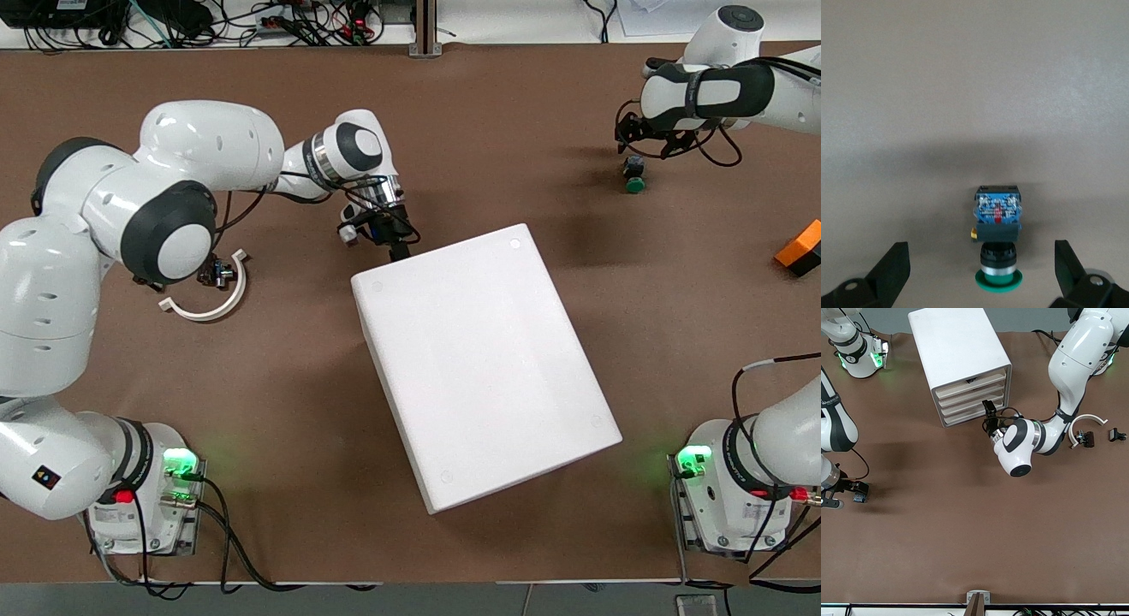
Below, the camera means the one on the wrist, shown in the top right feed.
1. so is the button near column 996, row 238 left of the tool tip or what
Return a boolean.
false
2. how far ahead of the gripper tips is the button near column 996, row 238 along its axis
Around 0.9 in forward.
